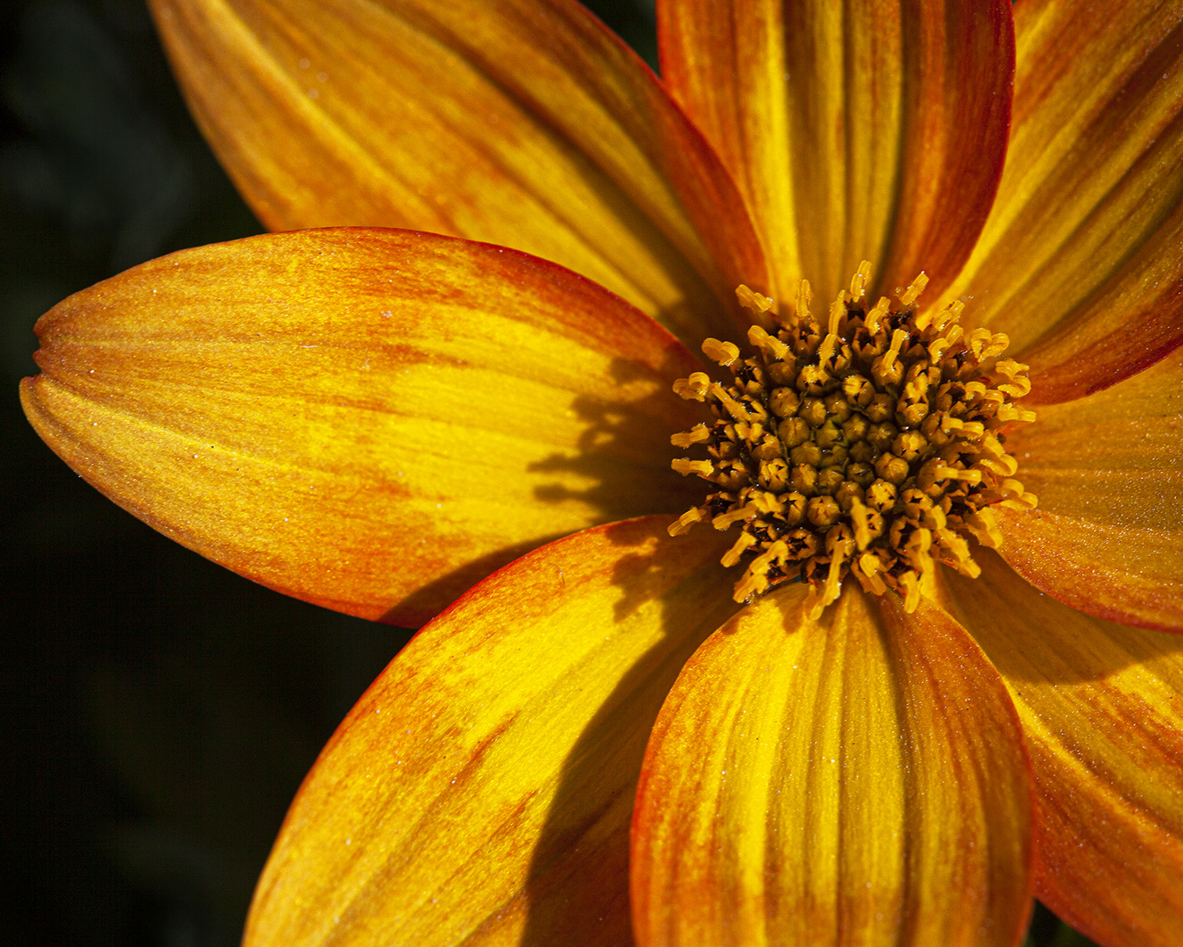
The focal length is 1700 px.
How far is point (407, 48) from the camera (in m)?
0.046
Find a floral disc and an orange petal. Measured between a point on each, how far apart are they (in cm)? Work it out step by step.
Floral disc: pixel (854, 444), depth ≈ 4.6 cm
Orange petal: pixel (364, 409), depth ≈ 4.4 cm
Gap across the image ≈ 1.3 cm
Depth gap = 4.6 - 4.4 = 0.2 cm
Total distance = sqrt(gap across the image^2 + depth gap^2) = sqrt(1.3^2 + 0.2^2) = 1.3 cm
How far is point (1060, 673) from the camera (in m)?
0.043
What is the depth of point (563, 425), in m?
0.046
